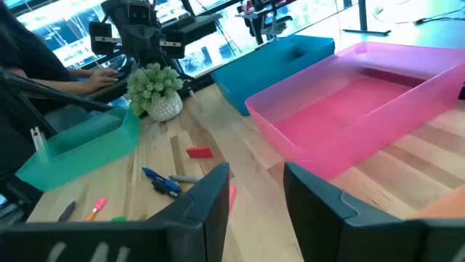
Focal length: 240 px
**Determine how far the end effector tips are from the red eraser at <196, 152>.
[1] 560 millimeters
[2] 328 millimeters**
2

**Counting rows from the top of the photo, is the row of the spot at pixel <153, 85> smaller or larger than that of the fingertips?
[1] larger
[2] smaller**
2

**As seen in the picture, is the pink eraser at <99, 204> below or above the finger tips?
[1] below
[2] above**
1

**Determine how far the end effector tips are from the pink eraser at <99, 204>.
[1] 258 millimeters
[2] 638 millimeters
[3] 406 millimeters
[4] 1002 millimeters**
3

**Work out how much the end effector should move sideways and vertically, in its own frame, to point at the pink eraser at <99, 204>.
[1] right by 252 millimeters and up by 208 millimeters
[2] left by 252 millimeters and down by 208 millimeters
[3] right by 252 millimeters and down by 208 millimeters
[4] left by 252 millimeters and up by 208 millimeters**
2

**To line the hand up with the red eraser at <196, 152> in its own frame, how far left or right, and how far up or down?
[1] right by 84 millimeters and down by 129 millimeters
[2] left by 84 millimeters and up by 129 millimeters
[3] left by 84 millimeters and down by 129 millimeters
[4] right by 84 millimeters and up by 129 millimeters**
3

